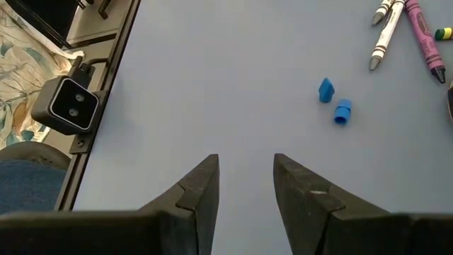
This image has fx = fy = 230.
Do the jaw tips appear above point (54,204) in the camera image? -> yes
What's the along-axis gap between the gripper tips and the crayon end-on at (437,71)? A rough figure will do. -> 8 centimetres
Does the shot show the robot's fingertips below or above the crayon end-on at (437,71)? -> below
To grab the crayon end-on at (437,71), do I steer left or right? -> right
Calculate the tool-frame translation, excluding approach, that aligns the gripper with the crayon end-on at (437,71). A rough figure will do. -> right by 15 centimetres, up by 3 centimetres
